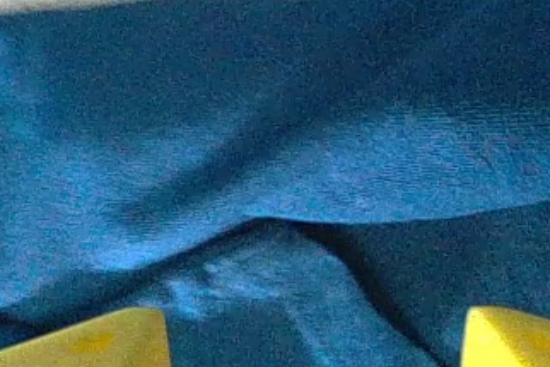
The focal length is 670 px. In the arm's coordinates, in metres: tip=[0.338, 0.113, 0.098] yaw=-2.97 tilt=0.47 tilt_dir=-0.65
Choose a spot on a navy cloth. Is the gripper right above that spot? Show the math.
Navy cloth: pixel (84, 197)
Going straight down, the gripper lands at: (418, 192)
Offset right in the picture ≈ -0.090 m
Offset up in the picture ≈ -0.005 m
Picture right, in the arm's axes = (cos(yaw), sin(yaw)) = (cos(-2.97), sin(-2.97)) = (-0.985, -0.171)
Picture up, in the arm's axes = (-sin(yaw), cos(yaw)) = (0.171, -0.985)
Move = offset right * picture right + offset up * picture up = -0.090 * (-0.985, -0.171) + (-0.005) * (0.171, -0.985) = (0.088, 0.020) m
Goal = tip + move = (0.338, 0.113) + (0.088, 0.020) = (0.426, 0.133) m
Distance to move = sqrt(0.088^2 + 0.020^2) = 0.090 m
Lined up (within 0.02 m)? 0.090 >= 0.02, so no
